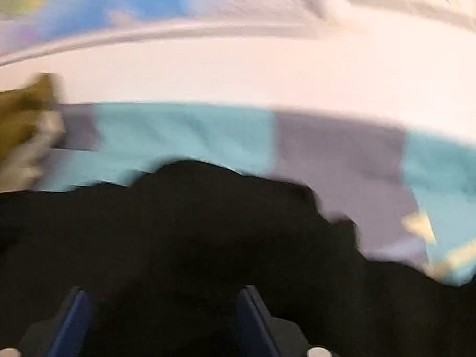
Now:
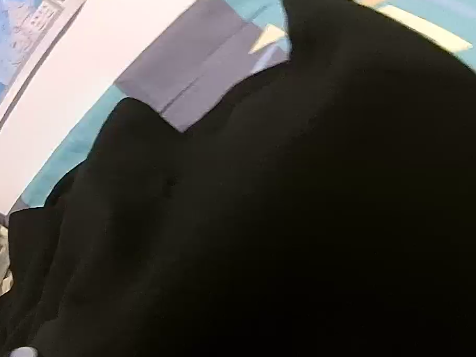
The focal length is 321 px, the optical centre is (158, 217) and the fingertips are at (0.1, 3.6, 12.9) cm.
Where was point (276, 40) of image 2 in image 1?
[426, 239]
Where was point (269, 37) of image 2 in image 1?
[421, 226]
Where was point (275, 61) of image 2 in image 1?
[416, 264]
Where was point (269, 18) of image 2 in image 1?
[425, 201]
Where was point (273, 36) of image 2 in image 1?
[425, 231]
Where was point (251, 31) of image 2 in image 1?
[408, 198]
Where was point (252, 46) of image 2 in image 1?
[404, 218]
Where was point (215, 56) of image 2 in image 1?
[371, 186]
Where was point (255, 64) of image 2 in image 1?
[395, 243]
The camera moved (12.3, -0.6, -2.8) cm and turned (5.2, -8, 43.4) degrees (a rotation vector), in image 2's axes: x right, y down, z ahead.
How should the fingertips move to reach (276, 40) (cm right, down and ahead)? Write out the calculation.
In image 1: (426, 239)
Lens distortion: too large to triangulate
Estimated depth: about 21.0 cm
Right of the camera: about 9.2 cm
Down from the camera: about -13.7 cm
From the fingertips = (right, down, depth) - fingertips = (9.2, -13.7, 21.0) - (0.1, 3.6, 12.9) = (9.1, -17.3, 8.1) cm
Would closing now pinch that exact spot? no
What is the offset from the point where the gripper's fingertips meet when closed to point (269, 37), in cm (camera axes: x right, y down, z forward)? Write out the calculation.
In image 1: (421, 226)
Lens distortion: too large to triangulate
Estimated depth: about 22.2 cm
Right of the camera: about 9.0 cm
Down from the camera: about -14.7 cm
From the fingertips = (right, down, depth) - fingertips = (9.0, -14.7, 22.2) - (0.1, 3.6, 12.9) = (8.9, -18.3, 9.3) cm
Would closing now pinch that exact spot? no
